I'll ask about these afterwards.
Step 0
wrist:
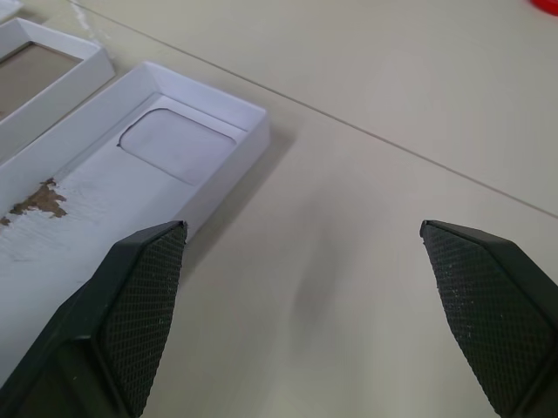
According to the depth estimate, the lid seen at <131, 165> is 215 millimeters from the camera.
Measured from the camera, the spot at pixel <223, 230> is 181 millimeters away.
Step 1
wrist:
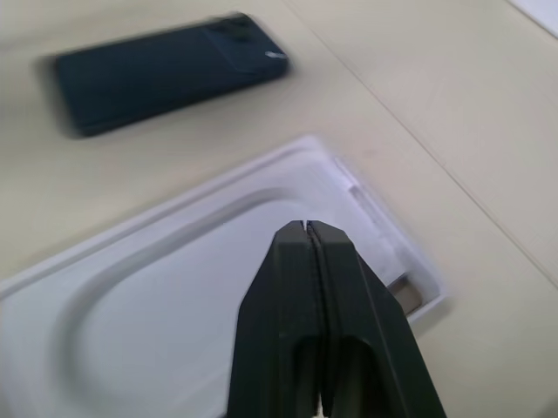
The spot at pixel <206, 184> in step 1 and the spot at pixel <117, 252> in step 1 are 55 millimeters apart.
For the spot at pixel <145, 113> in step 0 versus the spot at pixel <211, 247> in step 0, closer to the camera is the spot at pixel <211, 247> in step 0.
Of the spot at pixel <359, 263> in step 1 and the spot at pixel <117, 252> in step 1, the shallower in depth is the spot at pixel <359, 263> in step 1.
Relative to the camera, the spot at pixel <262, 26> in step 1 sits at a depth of 274 millimeters.
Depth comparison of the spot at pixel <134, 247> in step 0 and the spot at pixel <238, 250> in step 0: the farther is the spot at pixel <238, 250> in step 0.
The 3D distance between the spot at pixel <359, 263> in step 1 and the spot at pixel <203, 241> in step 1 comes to 106 millimeters.
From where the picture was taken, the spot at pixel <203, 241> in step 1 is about 165 millimeters away.
